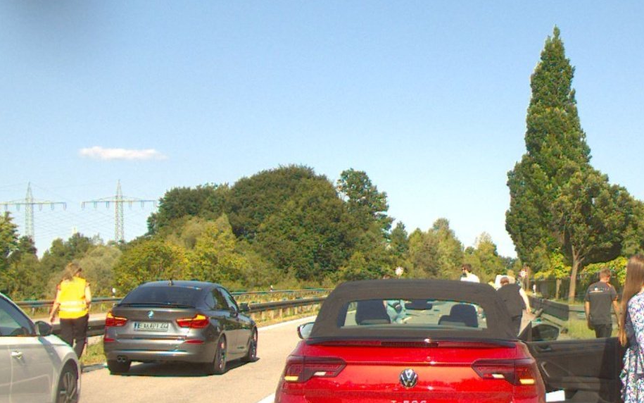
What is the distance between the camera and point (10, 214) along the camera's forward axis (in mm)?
74777

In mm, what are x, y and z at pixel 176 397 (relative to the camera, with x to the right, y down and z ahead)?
(-1937, 2501, 15408)

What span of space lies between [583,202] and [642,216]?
3951mm

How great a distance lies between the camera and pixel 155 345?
17996 millimetres

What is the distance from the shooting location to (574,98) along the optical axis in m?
64.8

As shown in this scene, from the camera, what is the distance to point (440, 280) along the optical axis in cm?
802

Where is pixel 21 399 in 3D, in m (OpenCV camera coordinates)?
(-2.73, 1.73, 10.72)

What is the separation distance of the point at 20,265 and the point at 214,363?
195 ft

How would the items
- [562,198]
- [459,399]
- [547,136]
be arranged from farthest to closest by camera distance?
[547,136]
[562,198]
[459,399]

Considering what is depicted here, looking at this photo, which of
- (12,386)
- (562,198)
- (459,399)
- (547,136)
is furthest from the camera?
(547,136)

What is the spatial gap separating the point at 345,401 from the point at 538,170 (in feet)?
190

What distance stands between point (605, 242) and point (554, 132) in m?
12.3

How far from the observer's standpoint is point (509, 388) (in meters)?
6.77

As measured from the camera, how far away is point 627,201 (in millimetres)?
51416

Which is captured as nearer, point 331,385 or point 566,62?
point 331,385

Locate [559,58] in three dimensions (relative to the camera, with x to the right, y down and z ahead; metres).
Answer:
(13.56, -7.85, 64.52)

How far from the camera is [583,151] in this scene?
64.4 meters

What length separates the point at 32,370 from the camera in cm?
1091

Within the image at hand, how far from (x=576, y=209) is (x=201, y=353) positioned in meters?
37.8

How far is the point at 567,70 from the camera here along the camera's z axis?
2541 inches

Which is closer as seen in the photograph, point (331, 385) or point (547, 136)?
point (331, 385)

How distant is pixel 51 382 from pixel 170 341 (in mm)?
6601

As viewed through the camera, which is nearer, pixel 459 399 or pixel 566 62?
pixel 459 399
